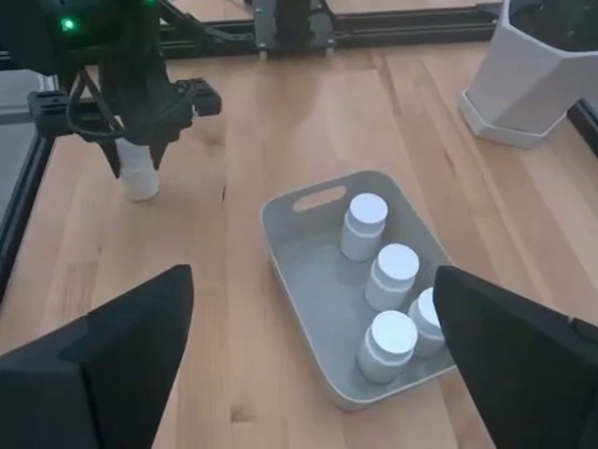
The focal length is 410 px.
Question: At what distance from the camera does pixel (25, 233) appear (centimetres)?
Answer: 45.6 cm

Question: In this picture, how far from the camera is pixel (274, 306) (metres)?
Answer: 0.409 m

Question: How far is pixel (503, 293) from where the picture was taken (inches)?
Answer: 3.5 in

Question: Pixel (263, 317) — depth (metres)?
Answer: 0.402 m

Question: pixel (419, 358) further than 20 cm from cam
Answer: yes

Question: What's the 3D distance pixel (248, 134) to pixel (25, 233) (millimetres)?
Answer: 302 mm

